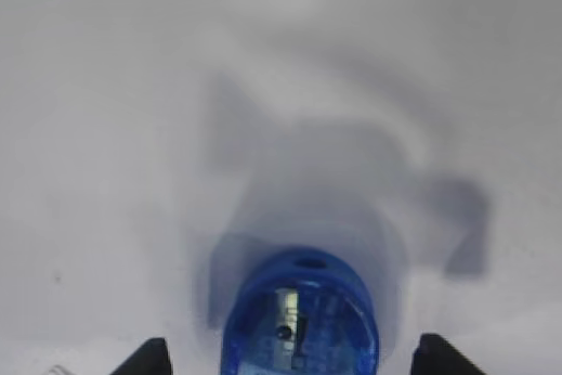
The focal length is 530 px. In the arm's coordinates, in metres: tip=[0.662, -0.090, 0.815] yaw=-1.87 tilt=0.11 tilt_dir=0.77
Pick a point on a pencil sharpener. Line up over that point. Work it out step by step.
Pencil sharpener: at (300, 335)
Spot straight below the gripper: (288, 348)
Error right in the image ~ 0.003 m
Error up in the image ~ 0.003 m
Image right, in the arm's axes = (cos(yaw), sin(yaw)) = (cos(-1.87), sin(-1.87)) = (-0.295, -0.956)
Image up, in the arm's axes = (-sin(yaw), cos(yaw)) = (0.956, -0.295)
Move = error right * image right + error up * image up = 0.003 * (-0.295, -0.956) + 0.003 * (0.956, -0.295) = (0.002, -0.004) m
New position = tip + move = (0.662, -0.090) + (0.002, -0.004) = (0.664, -0.094) m
Length of the move = sqrt(0.002**2 + (-0.004)**2) = 0.004 m
Lined up before moving (within 0.02 m)? 0.004 < 0.02, so yes
